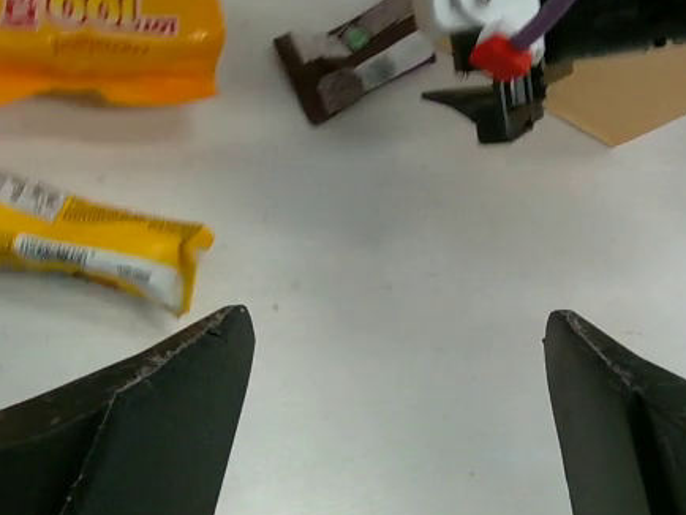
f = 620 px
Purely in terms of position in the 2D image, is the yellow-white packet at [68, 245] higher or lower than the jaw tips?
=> higher
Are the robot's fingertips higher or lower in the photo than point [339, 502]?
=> higher
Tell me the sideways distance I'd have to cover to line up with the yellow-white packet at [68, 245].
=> 16.2 centimeters to the left
